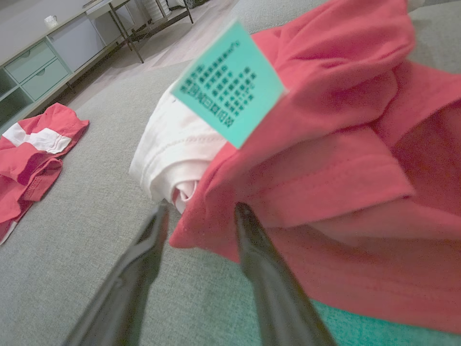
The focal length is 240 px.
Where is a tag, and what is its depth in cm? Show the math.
Position in the image: (229, 96)
Endpoints: (203, 120), (260, 50)
Span in pixels = √((260 - 203)² + (120 - 50)²) = 90 px
Actual span ≈ 2.6 cm
Distance from the camera = focal length · actual span / span in pixels = 240 · 2.6 / 90 = 6.9 cm
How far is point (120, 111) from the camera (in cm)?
34.2
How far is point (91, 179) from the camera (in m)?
0.251
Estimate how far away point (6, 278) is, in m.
0.232
